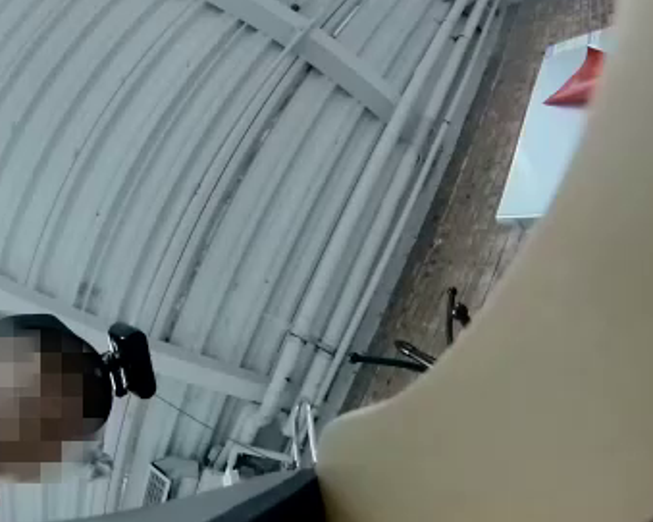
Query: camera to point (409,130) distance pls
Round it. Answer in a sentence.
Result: Point (409,130) appears at a camera distance of 179 centimeters.
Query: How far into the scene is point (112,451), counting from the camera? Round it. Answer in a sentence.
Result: From the lens, point (112,451) is about 129 centimeters away.
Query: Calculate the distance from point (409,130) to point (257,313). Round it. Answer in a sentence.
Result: Point (409,130) and point (257,313) are 146 centimeters apart.
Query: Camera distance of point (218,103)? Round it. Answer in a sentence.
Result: The depth of point (218,103) is 159 centimeters.
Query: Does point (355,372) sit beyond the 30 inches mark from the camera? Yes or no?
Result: yes
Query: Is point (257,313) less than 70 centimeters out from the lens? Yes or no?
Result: no
